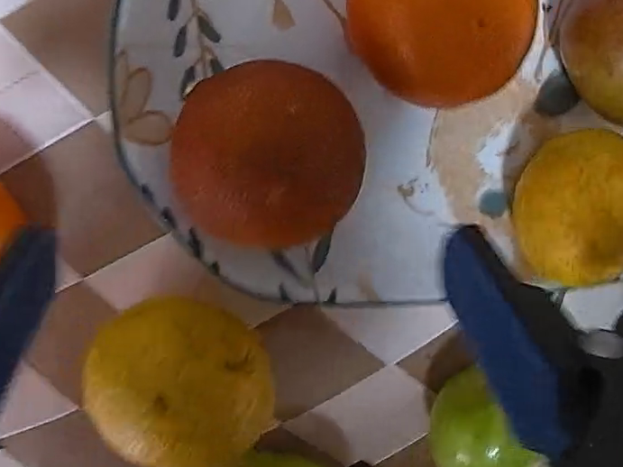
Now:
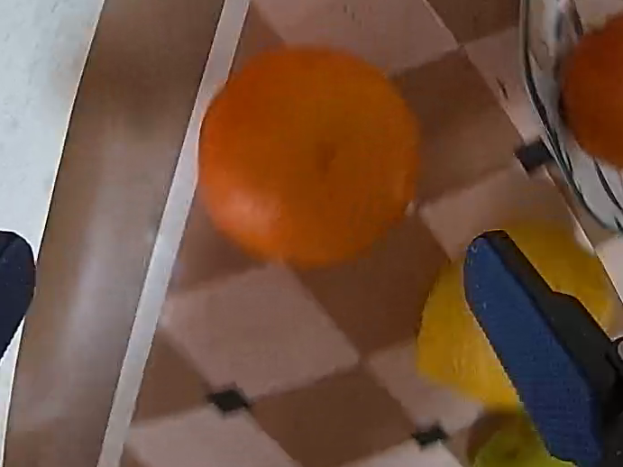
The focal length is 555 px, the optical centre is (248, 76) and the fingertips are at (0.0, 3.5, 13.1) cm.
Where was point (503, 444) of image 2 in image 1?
out of view
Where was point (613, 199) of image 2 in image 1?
[283, 263]
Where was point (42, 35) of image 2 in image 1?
out of view
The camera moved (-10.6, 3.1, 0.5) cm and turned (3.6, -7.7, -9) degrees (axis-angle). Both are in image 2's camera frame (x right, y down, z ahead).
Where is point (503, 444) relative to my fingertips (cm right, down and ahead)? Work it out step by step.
Match in image 1: out of view, so can't triangulate
Depth ≈ 15.7 cm
Right of the camera ≈ 9.5 cm
Down from the camera ≈ 13.7 cm
From the fingertips = (right, down, depth) − fingertips = (9.5, 13.7, 15.7) − (0.0, 3.5, 13.1) = (9.5, 10.2, 2.6) cm
If I closed now, would that point be between the fingertips? no
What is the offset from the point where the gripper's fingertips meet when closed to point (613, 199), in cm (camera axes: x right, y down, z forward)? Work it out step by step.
Match in image 1: (283, 263)
Lens distortion: too large to triangulate
Depth ≈ 16.2 cm
Right of the camera ≈ 13.0 cm
Down from the camera ≈ 4.4 cm
From the fingertips = (right, down, depth) − fingertips = (13.0, 4.4, 16.2) − (0.0, 3.5, 13.1) = (13.0, 0.9, 3.1) cm
If I closed now, would that point be between the fingertips? no
